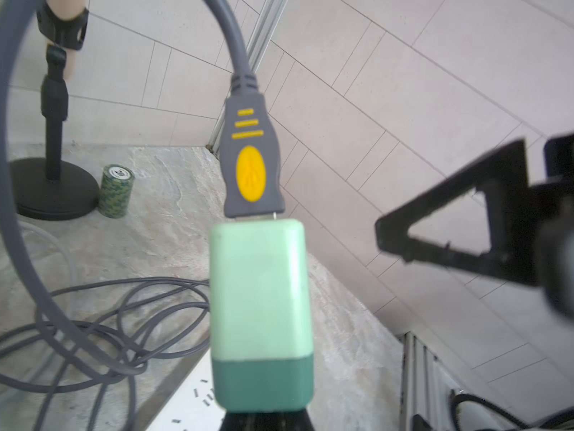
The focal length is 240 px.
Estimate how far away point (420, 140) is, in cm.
49.5
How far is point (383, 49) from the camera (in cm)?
48.8
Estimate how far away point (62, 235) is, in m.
0.31
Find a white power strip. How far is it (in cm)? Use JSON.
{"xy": [192, 412], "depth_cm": 22.7}
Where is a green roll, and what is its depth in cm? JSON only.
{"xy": [117, 175], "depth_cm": 33.4}
